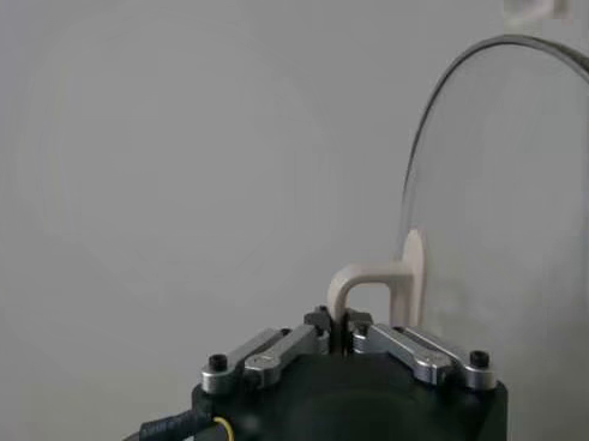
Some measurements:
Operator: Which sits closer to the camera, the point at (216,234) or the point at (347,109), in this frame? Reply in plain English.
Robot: Looks like the point at (347,109).
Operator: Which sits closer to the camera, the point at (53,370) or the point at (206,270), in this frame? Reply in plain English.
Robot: Looks like the point at (206,270).
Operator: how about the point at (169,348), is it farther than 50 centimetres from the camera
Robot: yes
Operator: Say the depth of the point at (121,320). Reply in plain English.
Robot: Depth: 78.9 centimetres.
